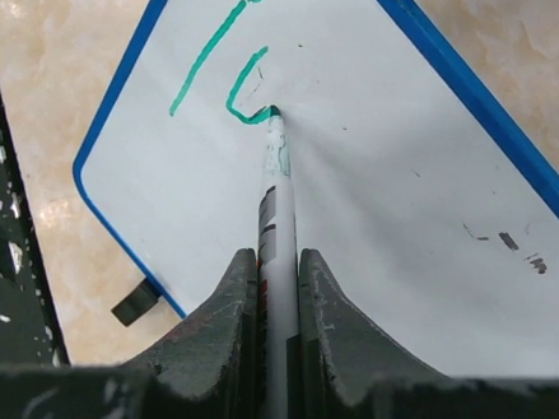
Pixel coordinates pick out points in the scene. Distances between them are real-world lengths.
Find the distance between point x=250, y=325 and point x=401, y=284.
10.4 cm

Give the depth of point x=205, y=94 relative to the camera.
19.6 cm

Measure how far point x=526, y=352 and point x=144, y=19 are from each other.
16.8 cm

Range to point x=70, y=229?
32.2 cm

